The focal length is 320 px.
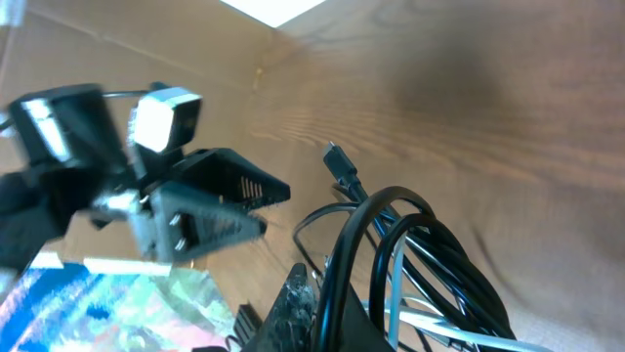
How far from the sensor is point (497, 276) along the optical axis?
0.30 meters

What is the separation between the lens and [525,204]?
29.8cm

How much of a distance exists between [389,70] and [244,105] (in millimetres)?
613

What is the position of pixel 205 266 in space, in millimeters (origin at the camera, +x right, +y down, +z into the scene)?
(-342, 301, 1038)

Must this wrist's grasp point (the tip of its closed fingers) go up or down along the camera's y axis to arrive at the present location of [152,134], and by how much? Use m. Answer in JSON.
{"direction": "up", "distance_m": 0.064}

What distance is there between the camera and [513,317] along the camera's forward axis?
0.29 metres

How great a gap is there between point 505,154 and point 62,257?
3.518ft

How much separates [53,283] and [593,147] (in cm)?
119.4

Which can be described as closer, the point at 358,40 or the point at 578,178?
the point at 578,178

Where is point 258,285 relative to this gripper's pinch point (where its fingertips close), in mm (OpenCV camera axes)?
(-114, 209, 607)

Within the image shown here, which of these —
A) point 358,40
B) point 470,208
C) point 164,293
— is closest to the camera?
point 470,208

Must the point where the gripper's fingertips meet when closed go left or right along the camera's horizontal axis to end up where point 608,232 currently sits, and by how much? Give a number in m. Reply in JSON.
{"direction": "right", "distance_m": 0.234}

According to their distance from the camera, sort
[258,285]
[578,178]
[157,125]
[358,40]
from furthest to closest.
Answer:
1. [258,285]
2. [358,40]
3. [578,178]
4. [157,125]

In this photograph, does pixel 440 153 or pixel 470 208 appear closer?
pixel 470 208

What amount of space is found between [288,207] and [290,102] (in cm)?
26.5

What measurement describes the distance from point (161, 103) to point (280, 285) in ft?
1.60

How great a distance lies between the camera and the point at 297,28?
83.3cm

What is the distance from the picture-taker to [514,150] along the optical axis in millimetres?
318

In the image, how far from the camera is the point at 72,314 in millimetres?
908

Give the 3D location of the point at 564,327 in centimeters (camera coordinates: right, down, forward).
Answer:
(20.7, 12.4, 25.5)

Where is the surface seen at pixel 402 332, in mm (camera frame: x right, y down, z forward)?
(110, 187, 373)

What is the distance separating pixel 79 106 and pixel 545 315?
417 millimetres

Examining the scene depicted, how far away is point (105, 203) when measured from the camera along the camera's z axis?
25.5 cm

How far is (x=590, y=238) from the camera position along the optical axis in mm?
255

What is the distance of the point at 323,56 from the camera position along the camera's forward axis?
68.5cm

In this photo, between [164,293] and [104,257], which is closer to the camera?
[104,257]

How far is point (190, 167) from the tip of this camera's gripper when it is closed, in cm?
20.3
